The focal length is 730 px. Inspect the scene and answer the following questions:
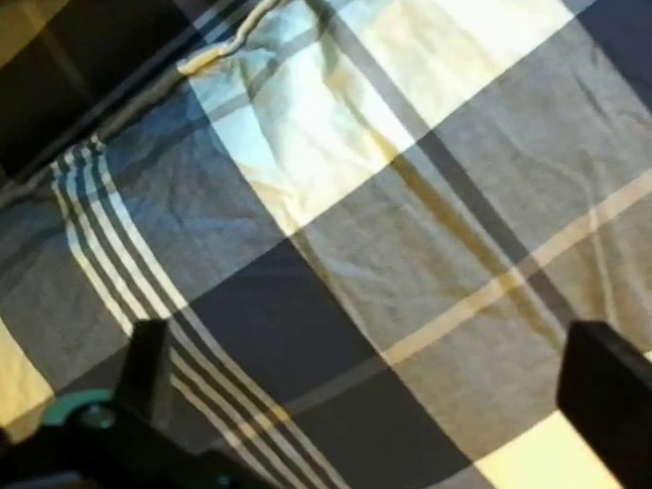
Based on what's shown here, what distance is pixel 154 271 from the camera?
352 millimetres

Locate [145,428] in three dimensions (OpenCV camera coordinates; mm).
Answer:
(-28, 29, 109)

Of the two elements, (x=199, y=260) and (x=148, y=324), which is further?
(x=199, y=260)

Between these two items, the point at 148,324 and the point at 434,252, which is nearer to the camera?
the point at 148,324

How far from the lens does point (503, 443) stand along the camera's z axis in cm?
37.5

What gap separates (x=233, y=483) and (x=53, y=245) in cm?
30.9

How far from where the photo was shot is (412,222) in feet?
1.116

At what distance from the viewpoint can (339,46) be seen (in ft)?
1.134

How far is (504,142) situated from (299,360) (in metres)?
0.138

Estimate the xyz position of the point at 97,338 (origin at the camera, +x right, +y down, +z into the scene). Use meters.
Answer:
(-0.118, 0.049, 0.363)

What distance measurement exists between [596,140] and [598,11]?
0.054 metres

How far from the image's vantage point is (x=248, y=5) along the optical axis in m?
0.436

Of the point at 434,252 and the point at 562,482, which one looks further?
the point at 562,482

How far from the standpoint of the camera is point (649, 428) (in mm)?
136

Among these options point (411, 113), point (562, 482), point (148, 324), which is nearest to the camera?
point (148, 324)

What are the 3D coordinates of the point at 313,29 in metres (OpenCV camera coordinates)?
(-0.007, -0.103, 0.354)

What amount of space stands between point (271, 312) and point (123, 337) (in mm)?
79

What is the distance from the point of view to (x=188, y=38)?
440mm

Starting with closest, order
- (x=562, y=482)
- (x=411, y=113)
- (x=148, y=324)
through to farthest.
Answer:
1. (x=148, y=324)
2. (x=411, y=113)
3. (x=562, y=482)

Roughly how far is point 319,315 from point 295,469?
0.305 ft

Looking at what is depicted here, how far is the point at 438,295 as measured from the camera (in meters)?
0.347

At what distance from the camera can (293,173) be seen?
1.117 feet

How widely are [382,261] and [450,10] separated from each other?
0.376ft
